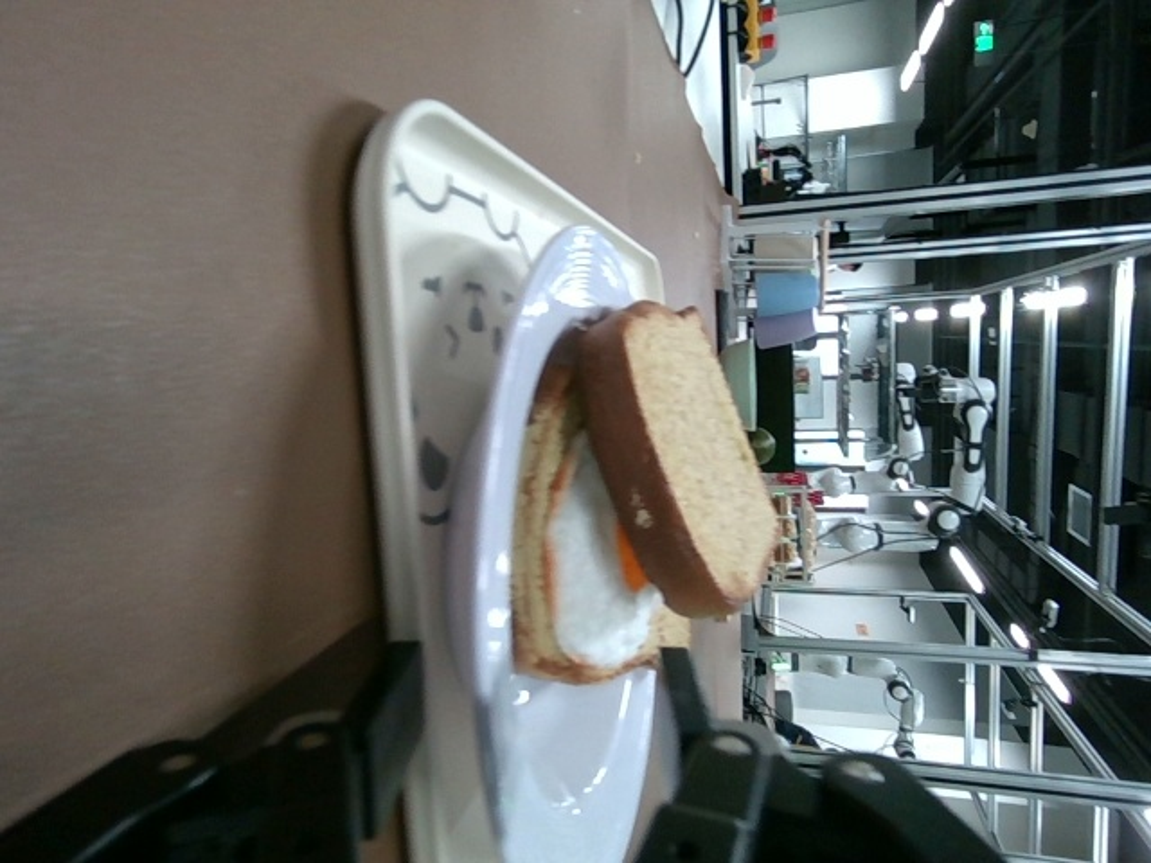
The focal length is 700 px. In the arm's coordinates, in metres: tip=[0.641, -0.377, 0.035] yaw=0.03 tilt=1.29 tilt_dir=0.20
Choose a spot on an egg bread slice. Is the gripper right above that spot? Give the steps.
Egg bread slice: pixel (581, 570)
Where the gripper would land: (517, 701)
Gap right in the picture ≈ 0.055 m
Gap up in the picture ≈ 0.024 m
Picture right, in the arm's axes = (cos(yaw), sin(yaw)) = (cos(0.03), sin(0.03)) = (1.000, 0.030)
Picture up, in the arm's axes = (-sin(yaw), cos(yaw)) = (-0.030, 1.000)
Move = gap right × picture right + gap up × picture up = 0.055 × (1.000, 0.030) + 0.024 × (-0.030, 1.000) = (0.054, 0.026) m
Goal = tip + move = (0.641, -0.377) + (0.054, 0.026) = (0.695, -0.351) m
Distance to move = √(0.054² + 0.026²) = 0.060 m
Lined up (within 0.02 m)? 0.060 ≥ 0.02, so no
